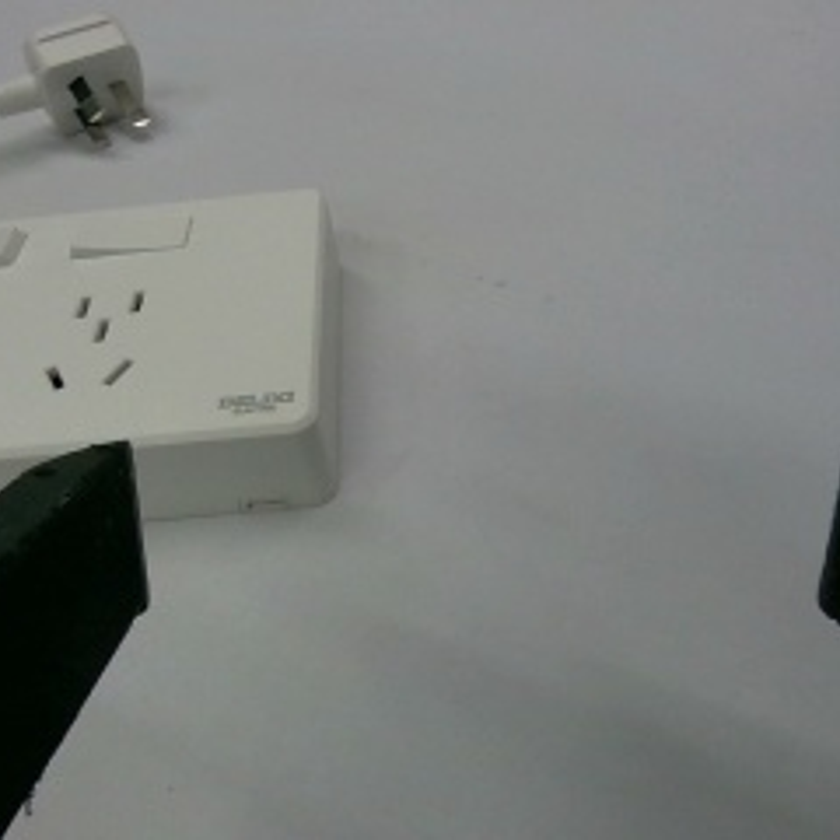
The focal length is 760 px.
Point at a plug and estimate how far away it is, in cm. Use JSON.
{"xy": [82, 54], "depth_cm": 26.2}
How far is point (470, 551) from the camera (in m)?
0.152
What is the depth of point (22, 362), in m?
0.165
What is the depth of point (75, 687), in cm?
7.8
